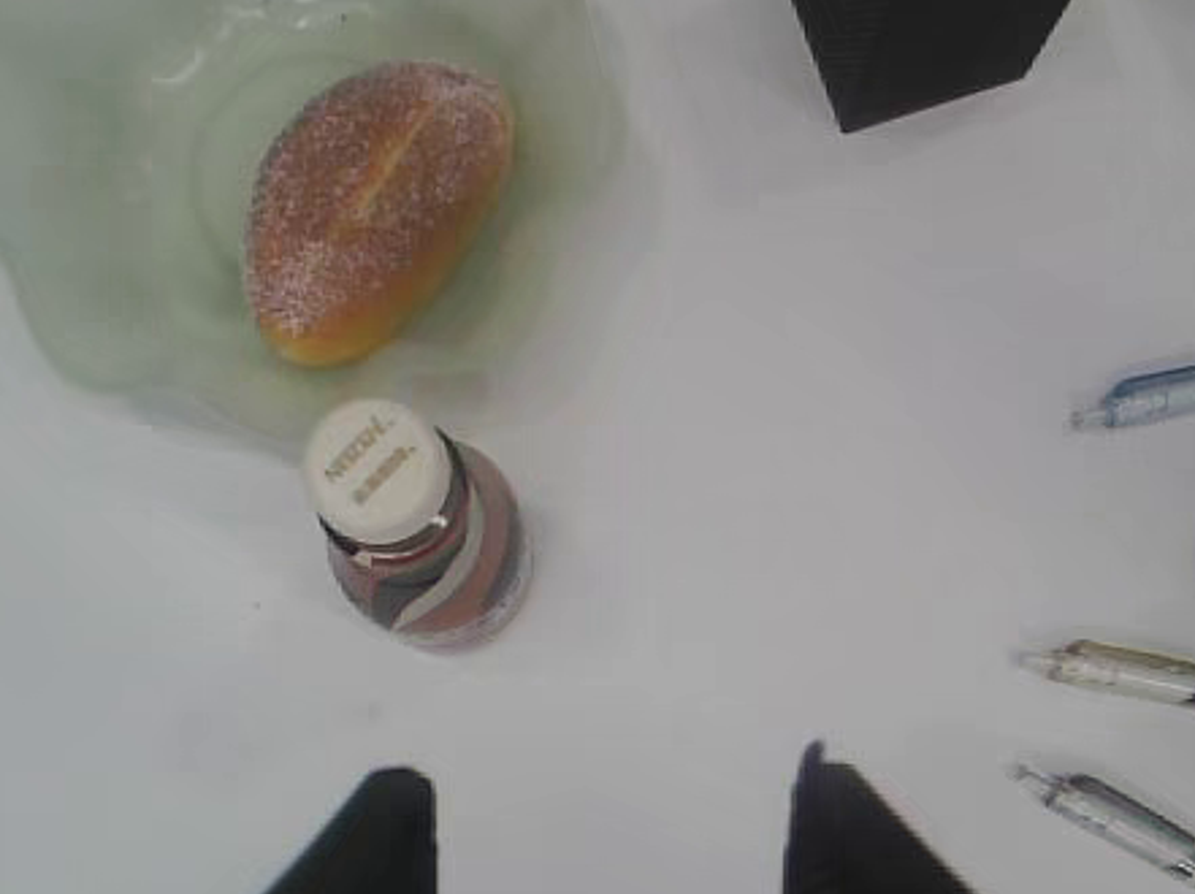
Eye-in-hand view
> need width of the bread at column 378, row 188
Just about 6.7 centimeters.
> From end to end, how long is the bread at column 378, row 188?
Looks like 10.8 centimeters.
